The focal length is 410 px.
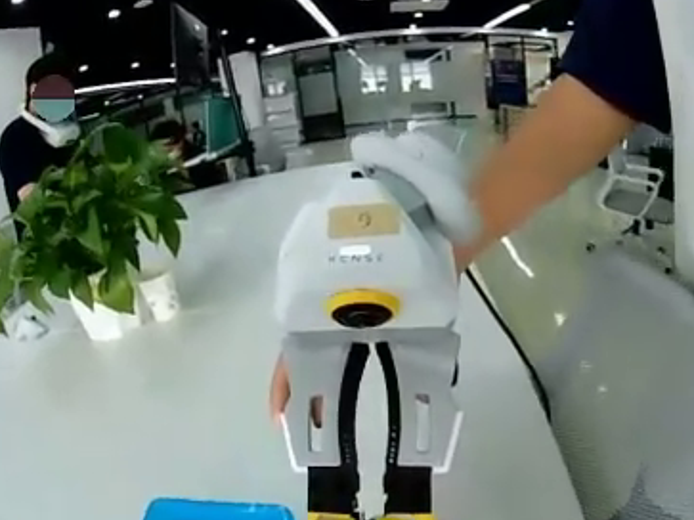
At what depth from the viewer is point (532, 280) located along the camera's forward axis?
2103 millimetres

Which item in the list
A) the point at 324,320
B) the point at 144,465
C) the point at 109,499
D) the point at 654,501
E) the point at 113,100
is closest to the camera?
the point at 324,320

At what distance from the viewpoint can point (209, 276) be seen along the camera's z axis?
2.568 feet

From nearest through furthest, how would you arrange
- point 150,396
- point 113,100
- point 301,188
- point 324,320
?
point 324,320, point 150,396, point 301,188, point 113,100

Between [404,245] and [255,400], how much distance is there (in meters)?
0.349

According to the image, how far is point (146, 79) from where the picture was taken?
464.6 cm

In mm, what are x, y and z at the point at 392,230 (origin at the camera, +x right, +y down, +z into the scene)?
(16, -10, 138)

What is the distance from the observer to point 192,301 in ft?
2.264

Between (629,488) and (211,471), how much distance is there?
382 mm

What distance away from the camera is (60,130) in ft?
3.908

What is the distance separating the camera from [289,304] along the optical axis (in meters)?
0.145

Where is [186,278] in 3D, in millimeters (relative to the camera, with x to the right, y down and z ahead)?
(-333, 28, 794)

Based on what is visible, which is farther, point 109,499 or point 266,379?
point 266,379

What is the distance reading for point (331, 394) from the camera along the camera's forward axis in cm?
17.9

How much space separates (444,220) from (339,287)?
0.051m

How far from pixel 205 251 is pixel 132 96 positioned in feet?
17.077

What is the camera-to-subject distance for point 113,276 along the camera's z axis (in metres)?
0.520

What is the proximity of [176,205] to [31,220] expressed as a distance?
24.6 centimetres

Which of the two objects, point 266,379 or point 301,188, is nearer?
point 266,379

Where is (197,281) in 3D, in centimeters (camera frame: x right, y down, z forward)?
(-29.7, 3.6, 76.8)

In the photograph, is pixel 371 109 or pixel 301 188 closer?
pixel 301 188

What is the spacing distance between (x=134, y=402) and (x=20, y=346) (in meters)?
0.498

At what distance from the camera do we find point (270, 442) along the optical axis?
0.362 metres
